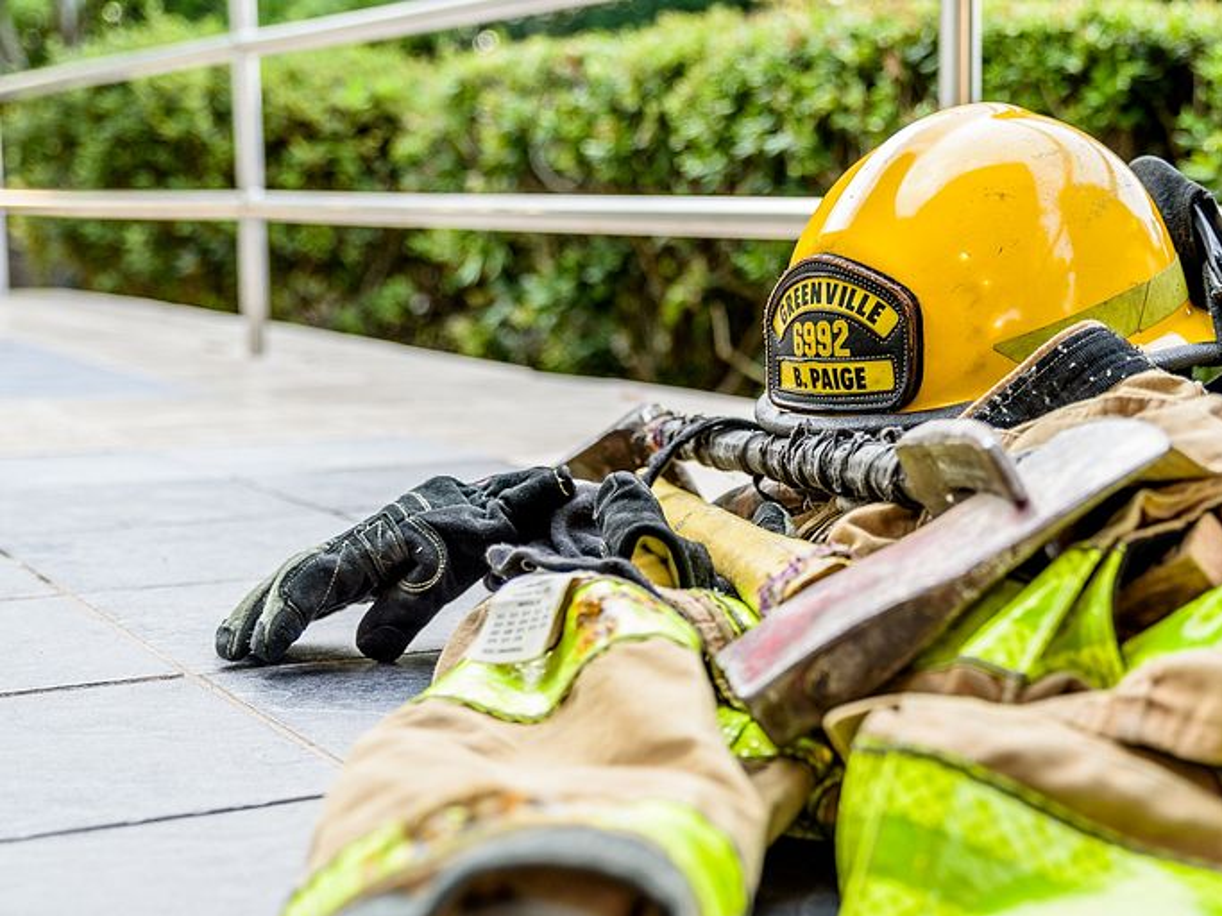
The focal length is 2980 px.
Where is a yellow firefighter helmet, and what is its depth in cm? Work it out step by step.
Pixel: (965, 269)
Endpoints: (764, 340), (1151, 204)
Apparent span = sqrt((1151 - 764)**2 + (340 - 204)**2) = 410 px
Physical span ~ 25.1 cm
Distance = focal length * physical span / apparent span = 2980 * 25.1 / 410 = 182.4 cm
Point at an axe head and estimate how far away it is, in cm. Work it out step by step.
Pixel: (925, 580)
Endpoints: (743, 702), (1151, 426)
Apparent span = sqrt((1151 - 743)**2 + (702 - 426)**2) = 493 px
Physical span ~ 23.6 cm
Distance = focal length * physical span / apparent span = 2980 * 23.6 / 493 = 142.7 cm
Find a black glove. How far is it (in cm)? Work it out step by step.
Pixel: (396, 564)
Endpoints: (220, 650), (571, 482)
Apparent span = sqrt((571 - 220)**2 + (650 - 482)**2) = 389 px
Physical span ~ 23.1 cm
Distance = focal length * physical span / apparent span = 2980 * 23.1 / 389 = 177.0 cm
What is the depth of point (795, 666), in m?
1.41
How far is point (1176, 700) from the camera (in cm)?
132.9
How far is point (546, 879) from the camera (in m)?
1.21
